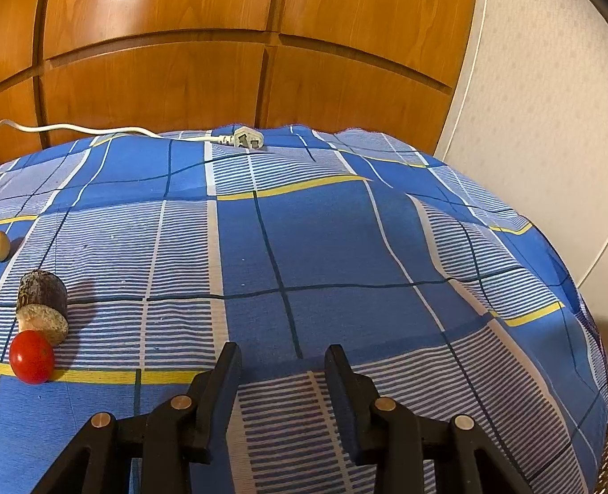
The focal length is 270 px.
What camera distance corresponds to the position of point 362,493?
0.07 metres

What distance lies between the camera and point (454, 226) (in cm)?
21.8

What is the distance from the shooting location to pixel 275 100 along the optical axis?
1.322 ft

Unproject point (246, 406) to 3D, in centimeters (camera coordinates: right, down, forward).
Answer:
(-2.3, 6.6, 9.8)

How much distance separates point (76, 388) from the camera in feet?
0.26

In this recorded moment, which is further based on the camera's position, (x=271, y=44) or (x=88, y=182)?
(x=271, y=44)

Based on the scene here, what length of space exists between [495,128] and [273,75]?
41.8 centimetres

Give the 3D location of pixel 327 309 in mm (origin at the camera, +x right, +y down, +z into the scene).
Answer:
(13, 35, 152)

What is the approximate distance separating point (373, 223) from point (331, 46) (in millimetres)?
345

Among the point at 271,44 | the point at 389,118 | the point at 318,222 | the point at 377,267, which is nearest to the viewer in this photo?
the point at 377,267

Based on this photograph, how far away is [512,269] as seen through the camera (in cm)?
19.8

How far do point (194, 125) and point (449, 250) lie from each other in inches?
15.64

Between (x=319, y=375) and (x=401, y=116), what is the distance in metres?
0.53

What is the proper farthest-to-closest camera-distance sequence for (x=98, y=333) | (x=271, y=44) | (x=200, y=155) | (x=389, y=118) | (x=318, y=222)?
(x=389, y=118), (x=271, y=44), (x=200, y=155), (x=318, y=222), (x=98, y=333)

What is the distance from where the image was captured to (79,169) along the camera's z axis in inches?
9.35

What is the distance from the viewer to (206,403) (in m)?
0.07

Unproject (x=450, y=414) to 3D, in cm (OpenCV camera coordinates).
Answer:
(7.9, 8.3, 10.8)

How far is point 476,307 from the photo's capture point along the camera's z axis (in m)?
0.17

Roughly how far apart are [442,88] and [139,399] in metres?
0.67

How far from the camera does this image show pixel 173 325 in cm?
12.2

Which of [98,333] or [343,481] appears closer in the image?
[343,481]

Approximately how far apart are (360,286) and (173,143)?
23.9cm

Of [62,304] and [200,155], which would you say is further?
[200,155]
